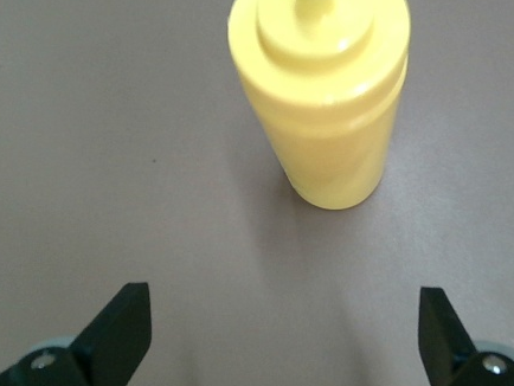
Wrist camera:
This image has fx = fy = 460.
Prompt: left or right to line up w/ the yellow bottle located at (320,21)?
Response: Right

